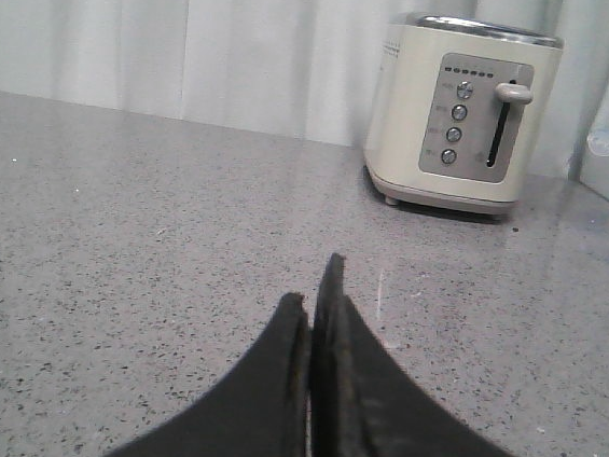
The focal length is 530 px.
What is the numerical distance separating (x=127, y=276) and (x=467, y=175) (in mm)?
317

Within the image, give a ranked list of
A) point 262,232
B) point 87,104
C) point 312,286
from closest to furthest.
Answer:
point 312,286
point 262,232
point 87,104

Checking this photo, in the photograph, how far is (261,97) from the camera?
746 mm

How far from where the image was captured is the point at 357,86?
2.413 ft

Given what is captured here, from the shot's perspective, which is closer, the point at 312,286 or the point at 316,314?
the point at 316,314

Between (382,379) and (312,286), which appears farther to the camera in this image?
(312,286)

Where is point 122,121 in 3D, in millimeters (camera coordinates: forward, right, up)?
(714, -243, 144)

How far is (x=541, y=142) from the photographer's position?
74.1cm

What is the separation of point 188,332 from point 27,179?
0.27 metres

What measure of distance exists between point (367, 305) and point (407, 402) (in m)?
0.26

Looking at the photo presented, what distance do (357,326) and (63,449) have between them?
15.8 cm

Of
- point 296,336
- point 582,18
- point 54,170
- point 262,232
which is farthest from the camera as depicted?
point 582,18

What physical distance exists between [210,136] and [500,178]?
38.0 centimetres

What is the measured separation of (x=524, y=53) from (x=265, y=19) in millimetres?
373

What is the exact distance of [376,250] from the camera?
16.47 inches

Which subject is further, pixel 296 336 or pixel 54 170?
pixel 54 170

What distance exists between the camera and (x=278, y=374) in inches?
3.28

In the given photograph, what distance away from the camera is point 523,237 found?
0.50 meters

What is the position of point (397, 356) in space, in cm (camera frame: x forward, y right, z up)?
(28.9, 5.0, -6.9)

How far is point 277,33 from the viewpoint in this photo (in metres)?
0.71

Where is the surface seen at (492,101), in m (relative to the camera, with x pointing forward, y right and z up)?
(0.466, 0.168, 0.113)

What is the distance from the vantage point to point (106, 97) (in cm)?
75.9

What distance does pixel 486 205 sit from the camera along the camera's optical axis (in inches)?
19.80
